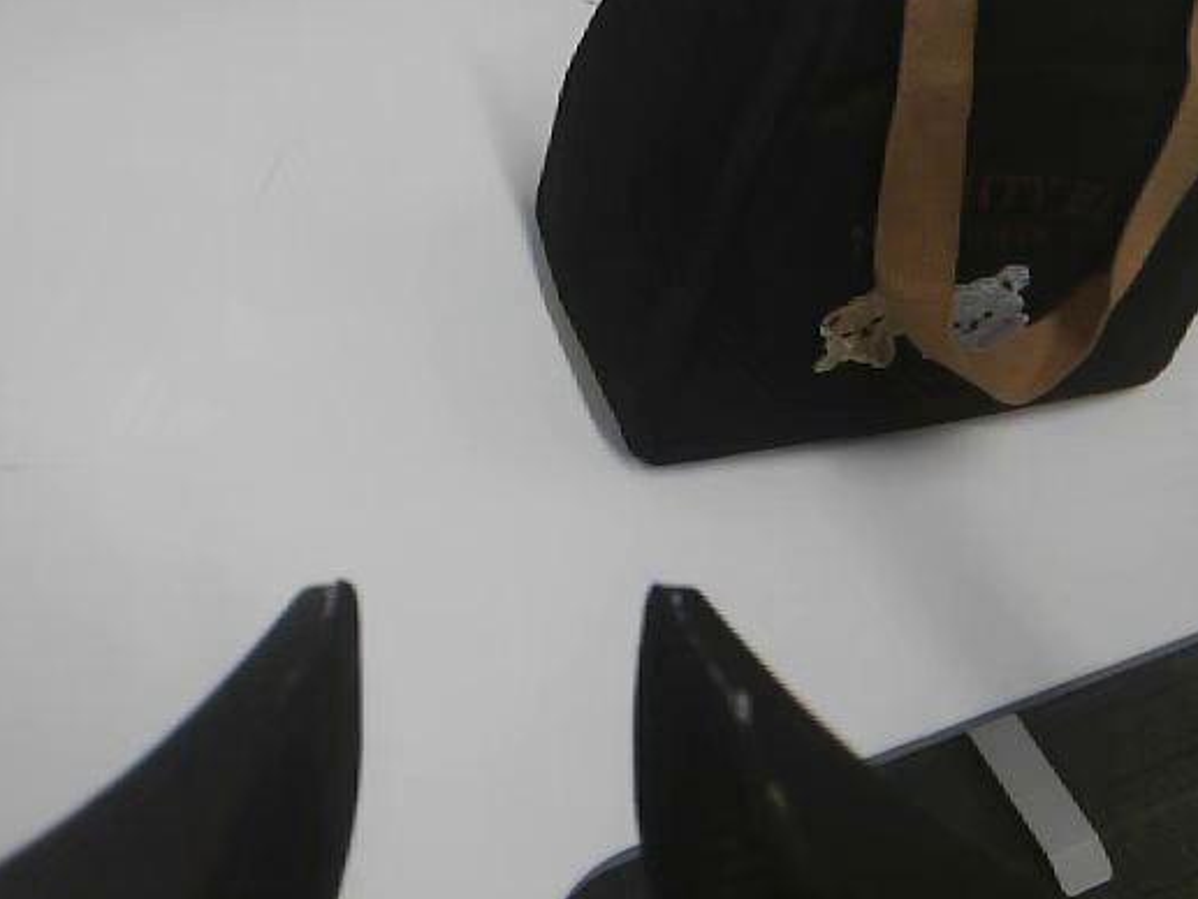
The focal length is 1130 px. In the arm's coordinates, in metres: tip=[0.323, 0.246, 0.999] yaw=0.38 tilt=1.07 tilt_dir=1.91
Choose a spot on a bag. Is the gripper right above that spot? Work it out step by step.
Bag: pixel (733, 191)
Spot straight below the gripper: below the picture
Error right in the picture: about 0.058 m
Error up in the picture: about 0.148 m
Picture right, in the arm's axes = (cos(yaw), sin(yaw)) = (cos(0.38), sin(0.38)) = (0.929, 0.371)
Picture up, in the arm's axes = (-sin(yaw), cos(yaw)) = (-0.371, 0.929)
Move = error right * picture right + error up * picture up = 0.058 * (0.929, 0.371) + 0.148 * (-0.371, 0.929) = (-0.001, 0.159) m
Target = tip + move = (0.323, 0.246) + (-0.001, 0.159) = (0.322, 0.405) m
Length of the move = sqrt((-0.001)^2 + 0.159^2) = 0.159 m
Lined up (within 0.02 m)? 0.159 >= 0.02, so no
